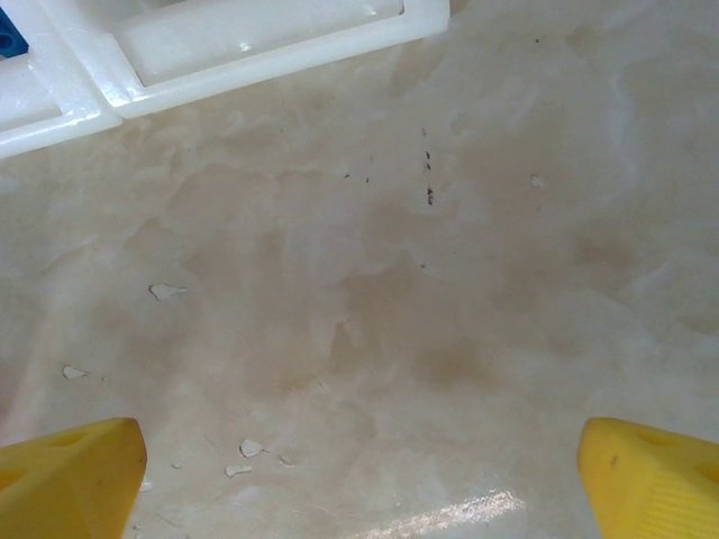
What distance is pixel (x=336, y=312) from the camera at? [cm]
17.3 cm
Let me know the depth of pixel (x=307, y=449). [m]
0.171 m
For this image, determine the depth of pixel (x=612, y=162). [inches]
6.5 in
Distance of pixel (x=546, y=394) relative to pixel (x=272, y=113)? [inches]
6.0 in
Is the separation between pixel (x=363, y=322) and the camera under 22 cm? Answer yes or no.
yes
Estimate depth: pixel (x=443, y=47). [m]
0.174 m
